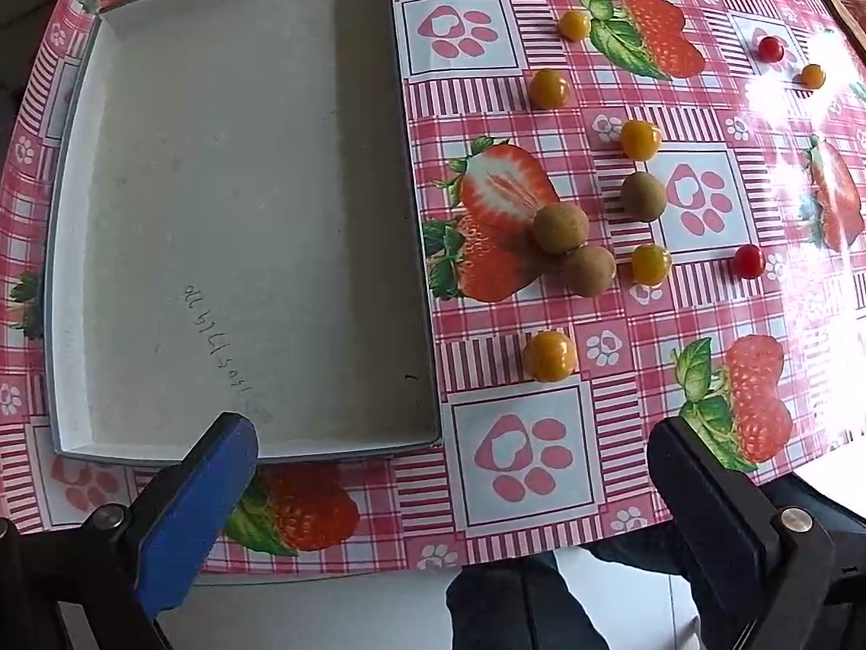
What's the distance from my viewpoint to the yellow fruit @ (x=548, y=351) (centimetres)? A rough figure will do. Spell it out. twenty-one centimetres
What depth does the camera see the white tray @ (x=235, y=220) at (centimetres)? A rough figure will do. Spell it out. twenty-three centimetres
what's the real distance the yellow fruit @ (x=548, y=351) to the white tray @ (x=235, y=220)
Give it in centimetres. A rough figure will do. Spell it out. seventeen centimetres
